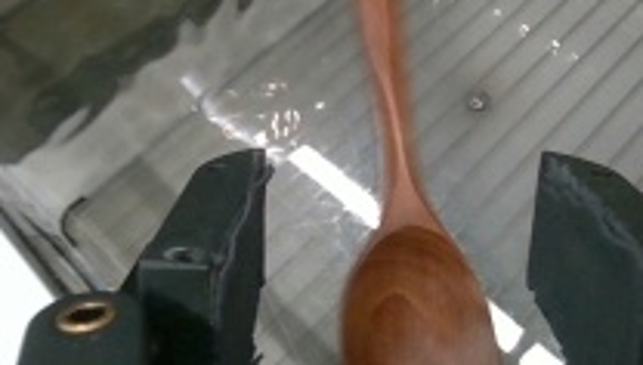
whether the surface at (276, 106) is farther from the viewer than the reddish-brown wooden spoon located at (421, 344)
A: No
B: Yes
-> B
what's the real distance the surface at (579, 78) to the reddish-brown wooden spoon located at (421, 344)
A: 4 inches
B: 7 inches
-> A
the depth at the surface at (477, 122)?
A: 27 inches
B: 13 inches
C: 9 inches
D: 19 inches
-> C
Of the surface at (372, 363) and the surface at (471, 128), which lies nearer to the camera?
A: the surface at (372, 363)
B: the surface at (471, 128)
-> A
